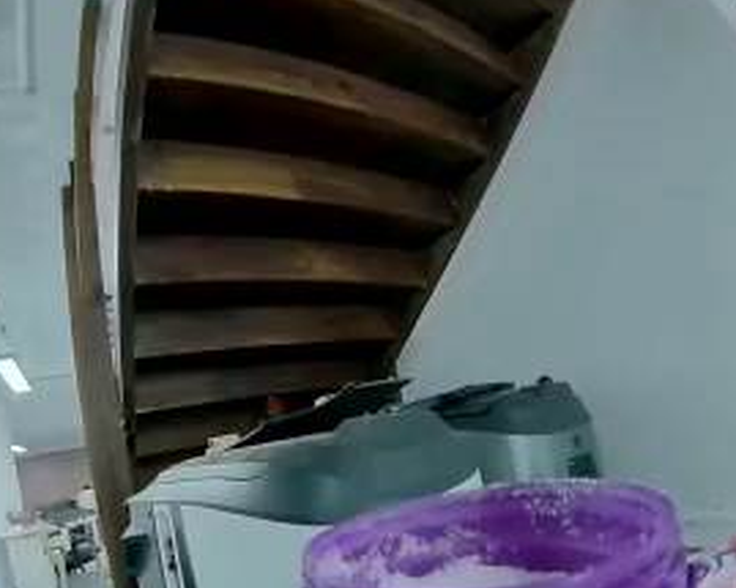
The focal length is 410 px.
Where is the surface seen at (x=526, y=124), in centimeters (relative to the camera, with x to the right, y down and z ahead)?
(55.9, -61.0, 152.1)

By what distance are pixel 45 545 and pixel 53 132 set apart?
12.418ft

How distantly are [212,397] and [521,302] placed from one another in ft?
4.015

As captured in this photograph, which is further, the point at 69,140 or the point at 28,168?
the point at 28,168

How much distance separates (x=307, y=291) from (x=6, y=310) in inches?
107.93

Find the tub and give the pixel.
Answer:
(502, 581)

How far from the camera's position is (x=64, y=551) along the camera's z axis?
282.1 cm

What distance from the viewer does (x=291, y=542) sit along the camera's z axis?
0.406 meters

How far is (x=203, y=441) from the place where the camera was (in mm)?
1620

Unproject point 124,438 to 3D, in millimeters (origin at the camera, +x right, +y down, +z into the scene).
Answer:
(-917, 506, 1312)

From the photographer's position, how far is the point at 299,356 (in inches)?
72.85

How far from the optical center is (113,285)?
1.122 metres

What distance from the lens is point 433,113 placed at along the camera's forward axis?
57.42 inches

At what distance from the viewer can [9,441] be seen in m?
2.871

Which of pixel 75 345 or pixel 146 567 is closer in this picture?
pixel 146 567

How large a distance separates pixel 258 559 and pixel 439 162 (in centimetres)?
146.0

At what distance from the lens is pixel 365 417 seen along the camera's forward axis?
22.99 inches
